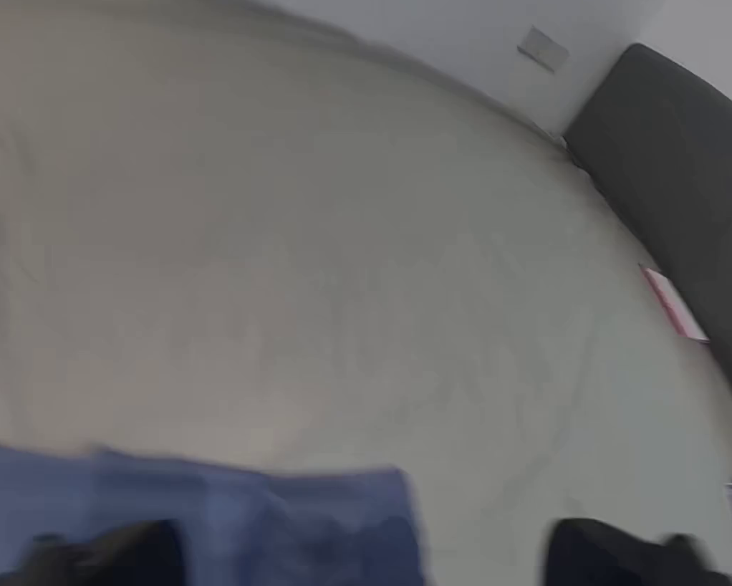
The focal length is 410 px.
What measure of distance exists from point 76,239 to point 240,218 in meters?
0.14

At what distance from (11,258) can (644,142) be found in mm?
1414

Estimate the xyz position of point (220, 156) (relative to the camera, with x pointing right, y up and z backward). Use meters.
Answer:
(-0.155, 0.149, -0.407)

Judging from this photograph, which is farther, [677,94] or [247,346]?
[677,94]

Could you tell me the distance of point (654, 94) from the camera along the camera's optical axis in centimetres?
97.6

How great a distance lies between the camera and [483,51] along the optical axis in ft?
3.75

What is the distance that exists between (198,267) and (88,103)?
299 millimetres

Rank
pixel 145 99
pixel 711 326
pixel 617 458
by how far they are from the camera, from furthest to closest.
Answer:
pixel 711 326 → pixel 145 99 → pixel 617 458

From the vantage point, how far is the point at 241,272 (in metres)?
0.31

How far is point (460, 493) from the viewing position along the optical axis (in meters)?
0.26

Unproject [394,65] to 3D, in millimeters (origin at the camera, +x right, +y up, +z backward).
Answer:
(77, 632, -1022)

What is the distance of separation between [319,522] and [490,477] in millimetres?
148

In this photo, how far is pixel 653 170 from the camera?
3.167 ft

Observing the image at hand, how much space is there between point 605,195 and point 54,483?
140.0 centimetres

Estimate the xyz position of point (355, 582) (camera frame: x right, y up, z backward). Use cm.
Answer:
(-0.6, -15.8, -18.6)

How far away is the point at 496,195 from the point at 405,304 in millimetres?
395

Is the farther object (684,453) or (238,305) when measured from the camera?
(684,453)

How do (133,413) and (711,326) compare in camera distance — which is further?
(711,326)

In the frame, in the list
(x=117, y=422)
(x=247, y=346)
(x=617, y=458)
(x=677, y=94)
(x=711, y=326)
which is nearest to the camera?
(x=117, y=422)

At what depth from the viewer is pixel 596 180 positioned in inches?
46.13

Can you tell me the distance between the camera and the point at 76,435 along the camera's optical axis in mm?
182

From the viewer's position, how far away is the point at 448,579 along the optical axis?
212mm

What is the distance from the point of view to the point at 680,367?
23.83 inches
